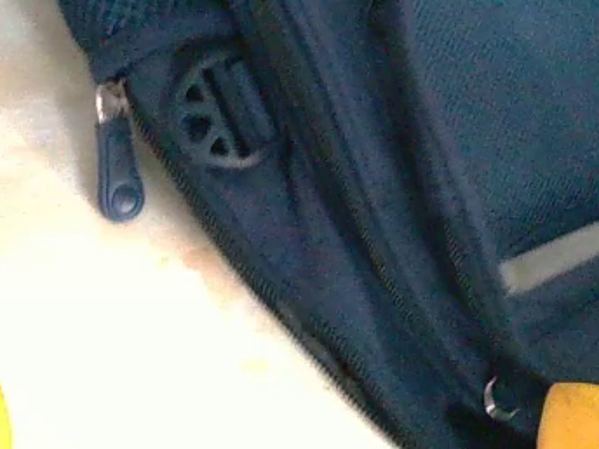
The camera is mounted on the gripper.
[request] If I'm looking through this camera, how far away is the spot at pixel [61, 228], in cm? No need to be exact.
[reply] approximately 19 cm
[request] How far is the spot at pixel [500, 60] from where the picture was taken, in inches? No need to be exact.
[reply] approximately 8 in
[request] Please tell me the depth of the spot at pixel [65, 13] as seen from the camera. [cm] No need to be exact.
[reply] approximately 18 cm
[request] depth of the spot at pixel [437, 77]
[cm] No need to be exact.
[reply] approximately 20 cm
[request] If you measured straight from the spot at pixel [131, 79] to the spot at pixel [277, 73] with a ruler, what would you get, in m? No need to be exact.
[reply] approximately 0.04 m
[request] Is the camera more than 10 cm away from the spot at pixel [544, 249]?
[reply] yes
